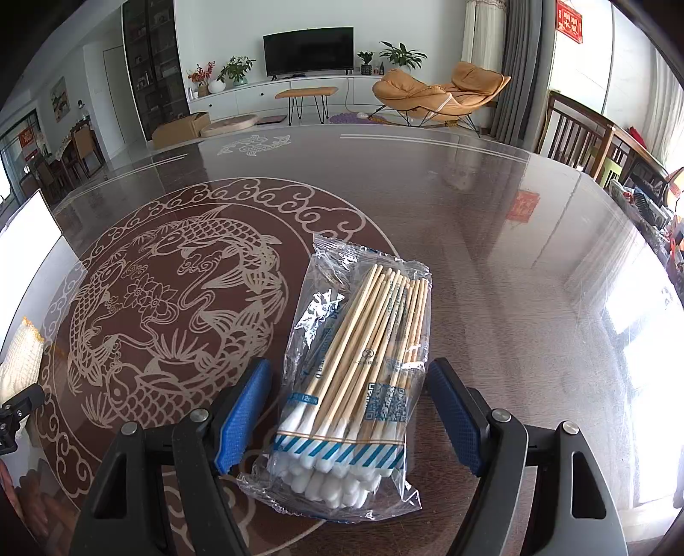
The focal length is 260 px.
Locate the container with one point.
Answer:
(25, 239)

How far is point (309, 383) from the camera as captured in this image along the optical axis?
92mm

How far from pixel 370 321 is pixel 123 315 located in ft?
0.581

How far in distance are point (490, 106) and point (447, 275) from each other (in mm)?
2676

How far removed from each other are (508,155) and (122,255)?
51.8 centimetres

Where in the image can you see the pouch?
(21, 355)

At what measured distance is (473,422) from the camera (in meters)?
0.069

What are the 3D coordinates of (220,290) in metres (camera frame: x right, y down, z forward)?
(-0.080, -0.002, 0.155)

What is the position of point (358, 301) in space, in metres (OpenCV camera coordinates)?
(0.005, 0.003, 0.117)

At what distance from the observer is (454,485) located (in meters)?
0.087

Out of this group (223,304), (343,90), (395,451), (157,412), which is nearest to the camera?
(395,451)

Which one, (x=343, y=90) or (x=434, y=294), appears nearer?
(x=434, y=294)

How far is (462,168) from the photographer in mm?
264

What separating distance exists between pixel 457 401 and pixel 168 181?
0.383 meters

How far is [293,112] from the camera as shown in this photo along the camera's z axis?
2018 millimetres

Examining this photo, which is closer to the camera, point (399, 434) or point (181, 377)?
point (399, 434)

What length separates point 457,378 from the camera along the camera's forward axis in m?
0.092

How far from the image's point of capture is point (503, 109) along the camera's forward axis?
1.604 metres

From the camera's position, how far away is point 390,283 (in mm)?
125
